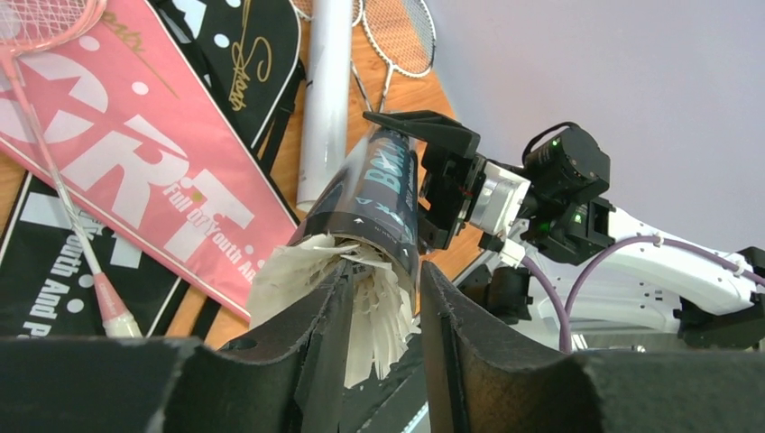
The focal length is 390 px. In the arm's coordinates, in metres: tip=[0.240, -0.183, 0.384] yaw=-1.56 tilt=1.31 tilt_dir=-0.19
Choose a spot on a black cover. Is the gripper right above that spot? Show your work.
Black cover: at (49, 304)
Going straight down, the gripper lands at: (179, 325)
Error right in the image ~ -0.115 m
Error up in the image ~ 0.010 m
Image right, in the arm's axes = (cos(yaw), sin(yaw)) = (cos(-1.56), sin(-1.56)) = (0.011, -1.000)
Image up, in the arm's axes = (-sin(yaw), cos(yaw)) = (1.000, 0.011)
Move = error right * image right + error up * image up = -0.115 * (0.011, -1.000) + 0.010 * (1.000, 0.011) = (0.009, 0.115) m
Target = tip + move = (0.240, -0.183) + (0.009, 0.115) = (0.249, -0.068) m
Distance to move = sqrt(0.009**2 + 0.115**2) = 0.115 m
Lined up (within 0.02 m)? 0.115 >= 0.02, so no
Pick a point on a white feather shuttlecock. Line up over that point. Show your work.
White feather shuttlecock: at (299, 265)
Going straight down, the gripper lands at: (179, 325)
Error right in the image ~ -0.021 m, ignoring height (the point only appears right of the landing spot because of the viewpoint)
Error up in the image ~ 0.002 m
Image right, in the arm's axes = (cos(yaw), sin(yaw)) = (cos(-1.56), sin(-1.56)) = (0.011, -1.000)
Image up, in the arm's axes = (-sin(yaw), cos(yaw)) = (1.000, 0.011)
Move = error right * image right + error up * image up = -0.021 * (0.011, -1.000) + 0.002 * (1.000, 0.011) = (0.002, 0.021) m
Target = tip + move = (0.240, -0.183) + (0.002, 0.021) = (0.242, -0.162) m
Distance to move = sqrt(0.002**2 + 0.021**2) = 0.021 m
Lined up before the move (within 0.02 m)? 0.021 >= 0.02, so no
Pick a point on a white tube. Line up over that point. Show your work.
White tube: at (325, 115)
Going straight down, the gripper lands at: (179, 325)
Error right in the image ~ 0.126 m
Error up in the image ~ 0.297 m
Image right, in the arm's axes = (cos(yaw), sin(yaw)) = (cos(-1.56), sin(-1.56)) = (0.011, -1.000)
Image up, in the arm's axes = (-sin(yaw), cos(yaw)) = (1.000, 0.011)
Move = error right * image right + error up * image up = 0.126 * (0.011, -1.000) + 0.297 * (1.000, 0.011) = (0.298, -0.123) m
Target = tip + move = (0.240, -0.183) + (0.298, -0.123) = (0.538, -0.306) m
Distance to move = sqrt(0.298**2 + (-0.123)**2) = 0.322 m
Lined up before the move (within 0.02 m)? 0.322 >= 0.02, so no
